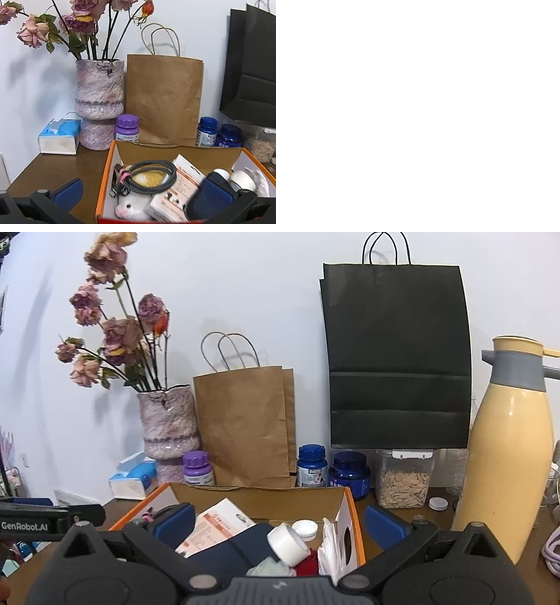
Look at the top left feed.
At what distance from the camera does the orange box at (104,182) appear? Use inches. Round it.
Approximately 11 inches.
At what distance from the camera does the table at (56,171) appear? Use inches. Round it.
Approximately 16 inches.
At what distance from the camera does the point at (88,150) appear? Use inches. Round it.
Approximately 20 inches.
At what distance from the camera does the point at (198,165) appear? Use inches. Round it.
Approximately 17 inches.
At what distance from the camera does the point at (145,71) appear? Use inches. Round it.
Approximately 20 inches.
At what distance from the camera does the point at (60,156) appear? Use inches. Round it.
Approximately 18 inches.
